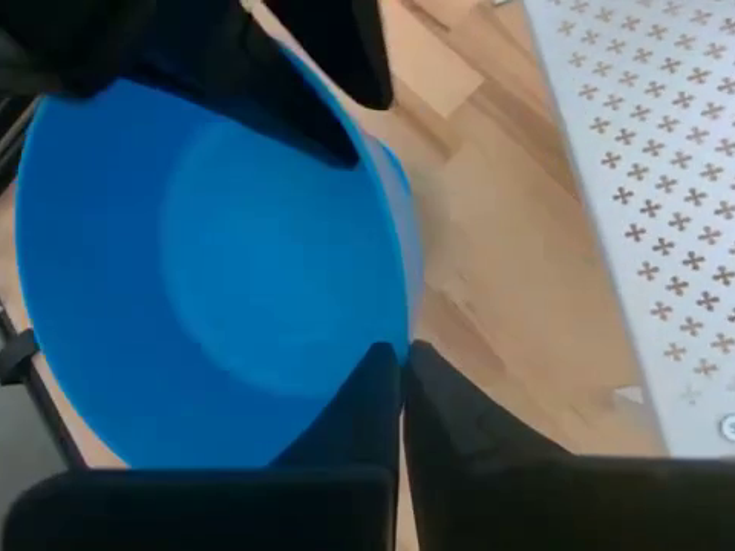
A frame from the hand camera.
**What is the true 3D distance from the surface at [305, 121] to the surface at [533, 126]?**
about 27.4 cm

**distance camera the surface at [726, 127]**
about 19.7 cm

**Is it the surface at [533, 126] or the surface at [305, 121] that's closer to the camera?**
the surface at [305, 121]

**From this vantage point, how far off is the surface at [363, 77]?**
about 13.4 cm

